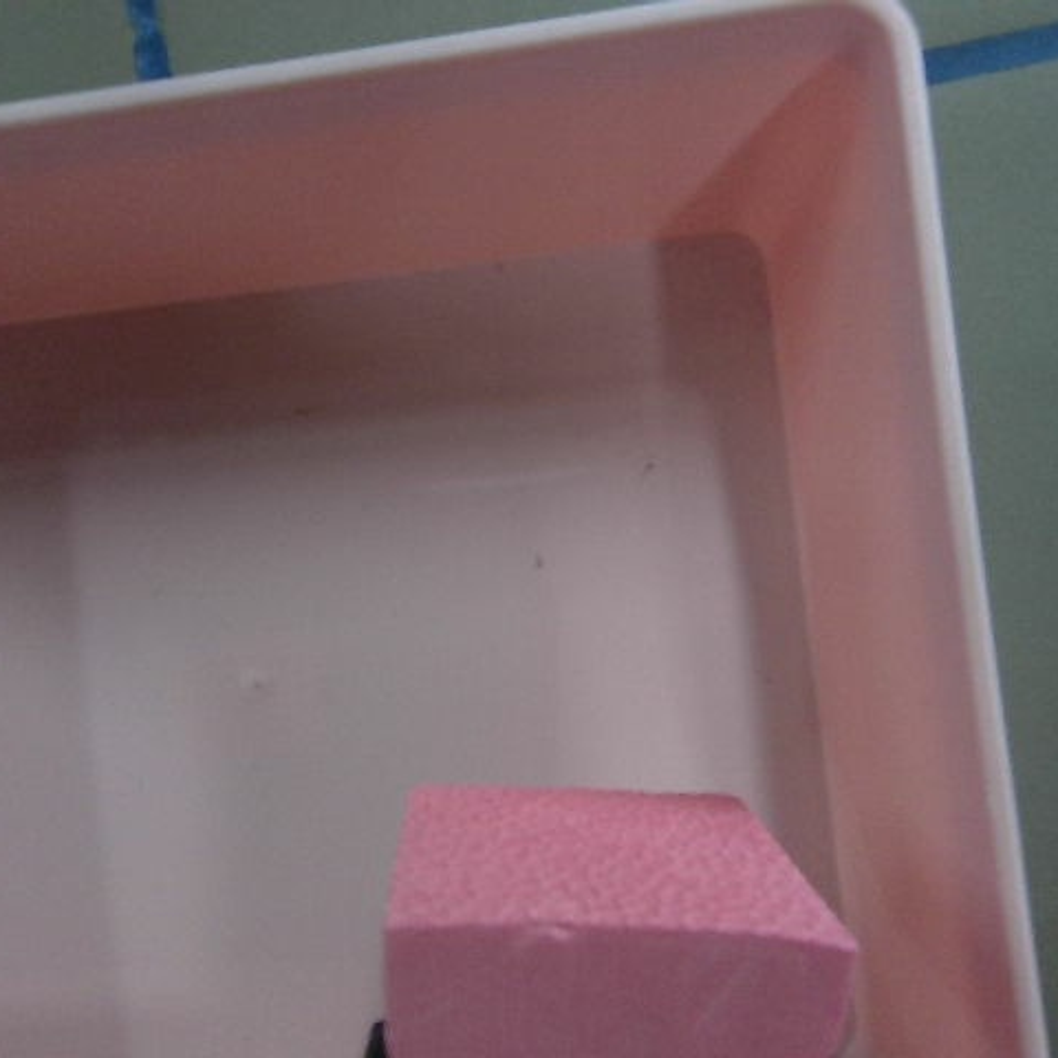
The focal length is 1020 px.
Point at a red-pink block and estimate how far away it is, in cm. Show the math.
Location: (569, 924)
Edges: (389, 922), (838, 922)
Span in the image = 838 - 389 = 449 px
True span: about 5.0 cm
Distance from the camera = focal length * true span / span in the image = 1020 * 5.0 / 449 = 11.4 cm
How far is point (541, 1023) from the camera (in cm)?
11.1
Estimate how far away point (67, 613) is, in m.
0.291
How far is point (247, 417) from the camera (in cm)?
28.8
